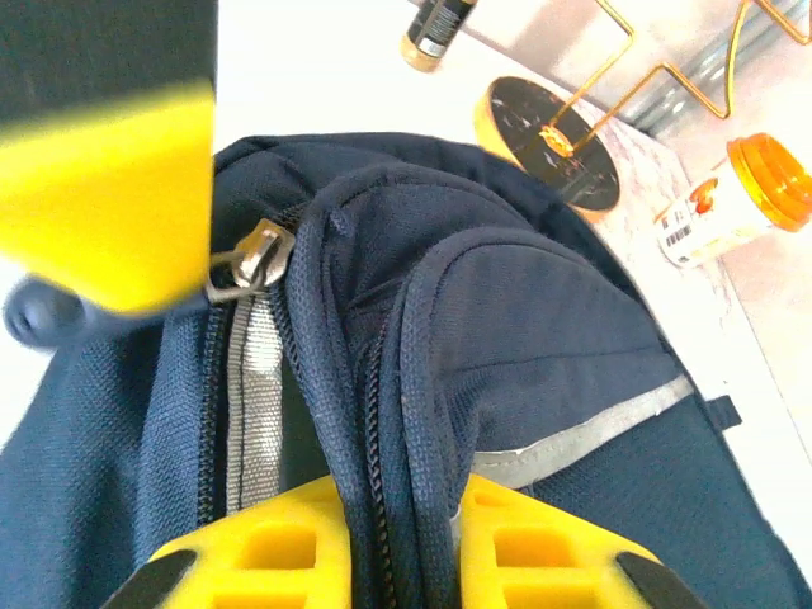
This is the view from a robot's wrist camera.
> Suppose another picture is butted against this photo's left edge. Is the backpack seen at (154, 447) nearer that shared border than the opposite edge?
Yes
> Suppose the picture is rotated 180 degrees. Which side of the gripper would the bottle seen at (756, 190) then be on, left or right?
Left
